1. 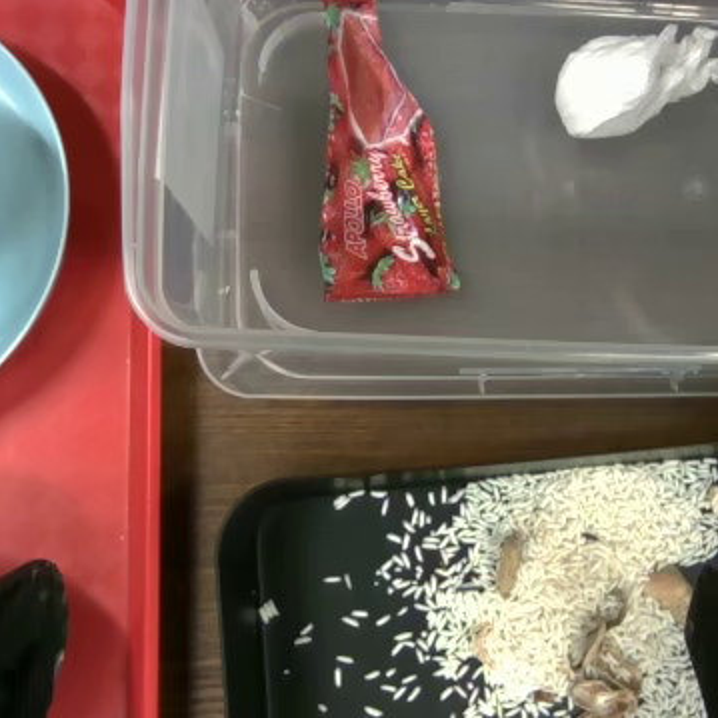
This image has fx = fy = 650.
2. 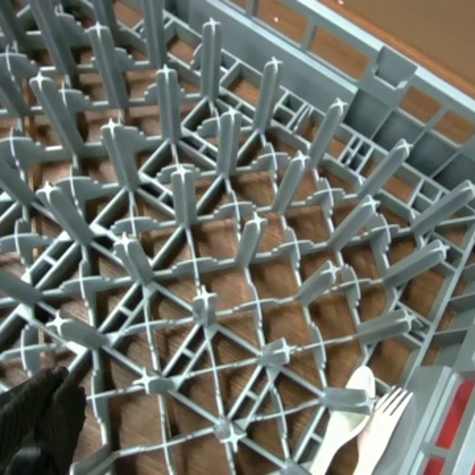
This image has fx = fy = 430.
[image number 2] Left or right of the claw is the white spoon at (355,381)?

right

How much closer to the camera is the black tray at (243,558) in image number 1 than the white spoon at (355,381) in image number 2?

4.8 cm

